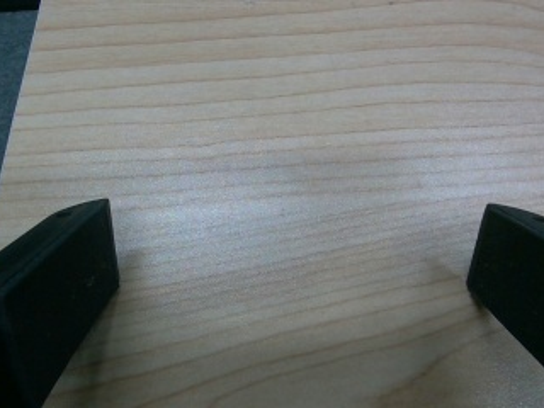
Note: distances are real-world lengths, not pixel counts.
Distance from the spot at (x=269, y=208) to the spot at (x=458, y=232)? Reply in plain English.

Somewhere around 2.1 in.

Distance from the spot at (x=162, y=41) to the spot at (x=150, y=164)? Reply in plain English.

Somewhere around 2.0 in.

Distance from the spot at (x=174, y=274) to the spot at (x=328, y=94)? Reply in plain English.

Somewhere around 3.0 in.

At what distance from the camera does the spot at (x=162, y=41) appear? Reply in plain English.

Roughly 5.3 in from the viewpoint.

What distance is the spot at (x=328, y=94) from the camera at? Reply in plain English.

Somewhere near 5.0 in.

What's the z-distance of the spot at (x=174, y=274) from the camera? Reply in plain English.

Close to 3.9 in.

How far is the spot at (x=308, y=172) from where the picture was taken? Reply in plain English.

Approximately 4.5 in.

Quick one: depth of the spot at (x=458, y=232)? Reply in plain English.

Approximately 4.2 in.

